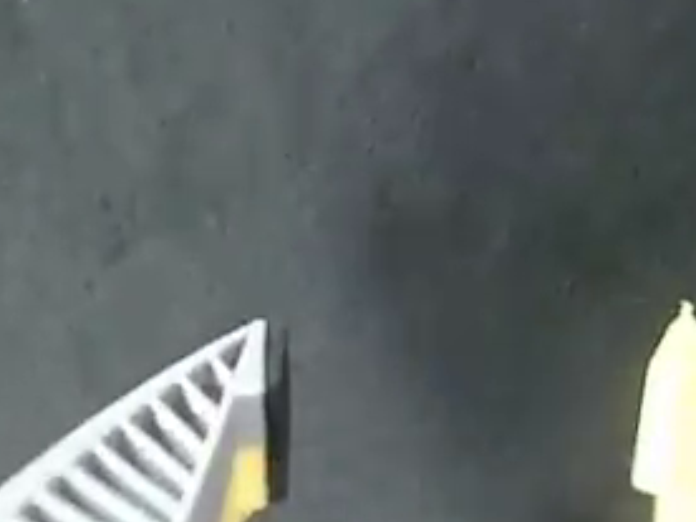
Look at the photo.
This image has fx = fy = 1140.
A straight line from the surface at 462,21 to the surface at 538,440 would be 0.05 meters long.
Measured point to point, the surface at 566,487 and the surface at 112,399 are 0.06 meters apart.
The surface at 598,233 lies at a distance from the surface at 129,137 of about 0.06 meters.
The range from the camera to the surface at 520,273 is 0.14 meters.
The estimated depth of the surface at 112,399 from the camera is 0.15 meters.
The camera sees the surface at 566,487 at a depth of 0.14 meters.
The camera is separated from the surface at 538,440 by 0.14 meters.
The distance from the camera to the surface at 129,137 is 0.15 meters.
